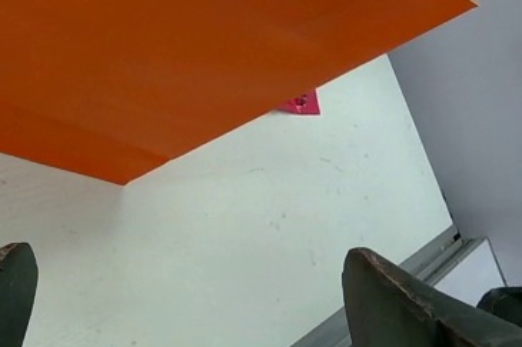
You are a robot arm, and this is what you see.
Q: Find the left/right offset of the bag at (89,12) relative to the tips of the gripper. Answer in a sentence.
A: The arm's lateral step to align the jaws with the bag is 1.6 inches to the left.
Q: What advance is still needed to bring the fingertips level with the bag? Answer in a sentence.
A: The fingertips would come level with the bag after a forward move of 4.4 inches.
